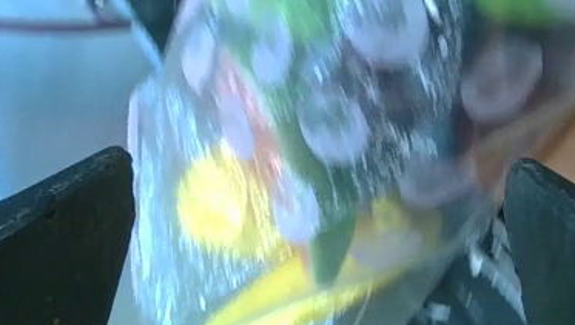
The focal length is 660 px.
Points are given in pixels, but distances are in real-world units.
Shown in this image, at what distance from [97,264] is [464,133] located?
113 mm

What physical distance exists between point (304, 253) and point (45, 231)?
146 mm

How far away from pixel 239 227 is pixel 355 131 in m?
0.077

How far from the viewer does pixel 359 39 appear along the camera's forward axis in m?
0.192

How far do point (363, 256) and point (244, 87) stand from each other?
76mm

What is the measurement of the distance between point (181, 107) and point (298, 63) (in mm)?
86

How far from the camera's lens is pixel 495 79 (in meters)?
0.183

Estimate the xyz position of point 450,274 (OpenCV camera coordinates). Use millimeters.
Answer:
(76, 52, 310)

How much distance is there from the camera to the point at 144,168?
317mm

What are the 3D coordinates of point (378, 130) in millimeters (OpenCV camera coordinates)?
(28, -10, 203)

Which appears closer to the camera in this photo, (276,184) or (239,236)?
(276,184)

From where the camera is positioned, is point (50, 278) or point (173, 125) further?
point (173, 125)

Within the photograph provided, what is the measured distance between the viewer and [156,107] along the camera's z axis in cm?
30.1

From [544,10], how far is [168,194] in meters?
0.189

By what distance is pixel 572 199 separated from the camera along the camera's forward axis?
0.105 meters

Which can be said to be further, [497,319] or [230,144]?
[497,319]

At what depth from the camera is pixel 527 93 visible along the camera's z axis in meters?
0.189

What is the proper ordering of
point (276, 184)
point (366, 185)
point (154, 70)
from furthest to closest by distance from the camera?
1. point (154, 70)
2. point (276, 184)
3. point (366, 185)

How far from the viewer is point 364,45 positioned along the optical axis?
7.54 inches

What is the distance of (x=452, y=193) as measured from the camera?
0.725ft

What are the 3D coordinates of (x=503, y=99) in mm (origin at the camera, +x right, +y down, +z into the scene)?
(64, -18, 189)

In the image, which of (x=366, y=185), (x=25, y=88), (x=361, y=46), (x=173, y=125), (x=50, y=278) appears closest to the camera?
(x=50, y=278)

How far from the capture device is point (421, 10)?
17.6 centimetres
